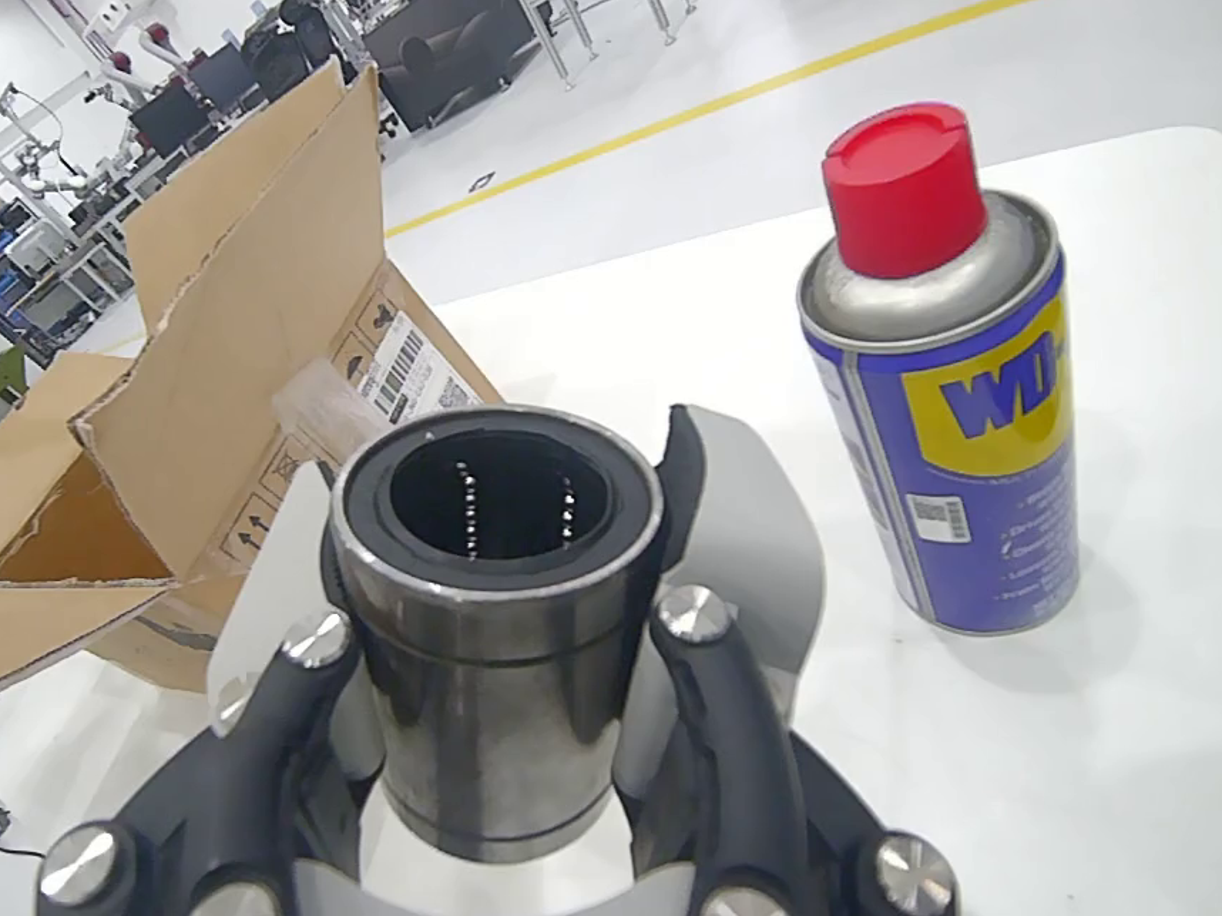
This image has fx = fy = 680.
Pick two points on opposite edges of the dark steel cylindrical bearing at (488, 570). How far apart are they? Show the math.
Real span ~ 7.7 cm
Edges: (419, 836), (531, 407)
Span in the image = sqrt((531 - 419)**2 + (836 - 407)**2) = 443 px
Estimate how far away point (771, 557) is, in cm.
9.1
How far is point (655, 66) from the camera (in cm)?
288.3
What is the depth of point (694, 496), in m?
0.099
